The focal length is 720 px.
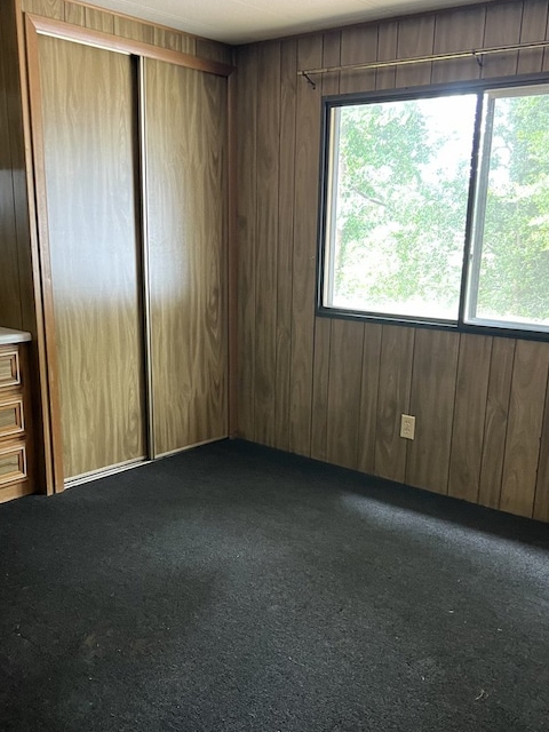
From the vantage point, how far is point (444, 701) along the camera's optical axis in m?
2.03

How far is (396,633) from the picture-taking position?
237 centimetres

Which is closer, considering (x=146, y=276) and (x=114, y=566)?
(x=114, y=566)

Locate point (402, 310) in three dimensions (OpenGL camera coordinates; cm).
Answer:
(66, 28, -372)

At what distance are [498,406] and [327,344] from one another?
1029mm

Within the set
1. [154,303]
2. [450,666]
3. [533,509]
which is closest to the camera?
[450,666]

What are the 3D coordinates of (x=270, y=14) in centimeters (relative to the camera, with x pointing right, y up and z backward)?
(-2, 167, -350)

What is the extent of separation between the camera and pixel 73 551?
9.63 ft

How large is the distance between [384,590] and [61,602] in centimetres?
118

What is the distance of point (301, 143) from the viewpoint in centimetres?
396

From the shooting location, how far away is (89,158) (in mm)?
3560

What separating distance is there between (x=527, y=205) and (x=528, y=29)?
719mm

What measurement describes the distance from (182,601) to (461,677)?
998 mm

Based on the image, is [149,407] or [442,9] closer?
[442,9]

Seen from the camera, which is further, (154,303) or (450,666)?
(154,303)

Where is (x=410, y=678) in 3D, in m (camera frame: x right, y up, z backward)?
(0.41, -0.95, -2.13)

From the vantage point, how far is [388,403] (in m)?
3.78

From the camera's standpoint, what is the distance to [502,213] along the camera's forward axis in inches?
130

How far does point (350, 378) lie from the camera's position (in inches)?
154

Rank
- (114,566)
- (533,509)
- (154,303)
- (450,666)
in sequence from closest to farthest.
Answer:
(450,666) → (114,566) → (533,509) → (154,303)

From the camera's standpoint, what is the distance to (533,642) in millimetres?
2332

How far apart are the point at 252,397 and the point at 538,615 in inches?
92.1

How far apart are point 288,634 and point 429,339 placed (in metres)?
1.75
